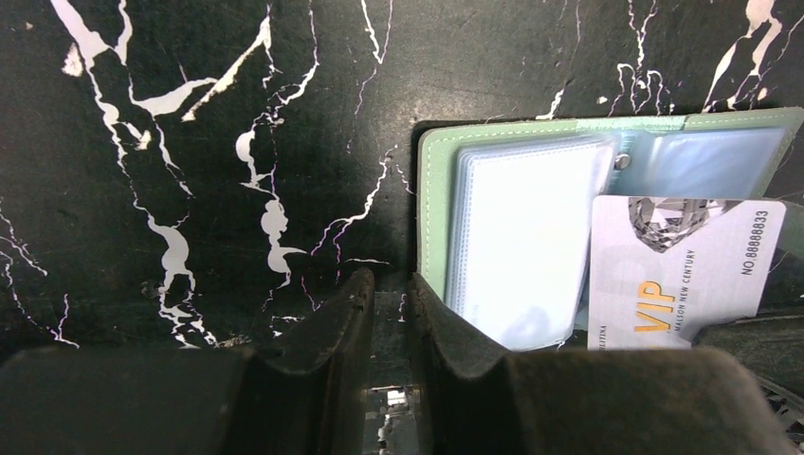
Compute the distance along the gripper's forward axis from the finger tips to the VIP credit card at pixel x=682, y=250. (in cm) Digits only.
0.5
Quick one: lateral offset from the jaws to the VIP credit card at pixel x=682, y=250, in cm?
10.5 to the right
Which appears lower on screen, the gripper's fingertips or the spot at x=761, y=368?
the spot at x=761, y=368
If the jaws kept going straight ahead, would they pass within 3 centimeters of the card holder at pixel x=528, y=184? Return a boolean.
false
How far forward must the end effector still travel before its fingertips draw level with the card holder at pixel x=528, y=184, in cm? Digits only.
2.0
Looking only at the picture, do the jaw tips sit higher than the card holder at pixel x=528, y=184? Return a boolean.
false
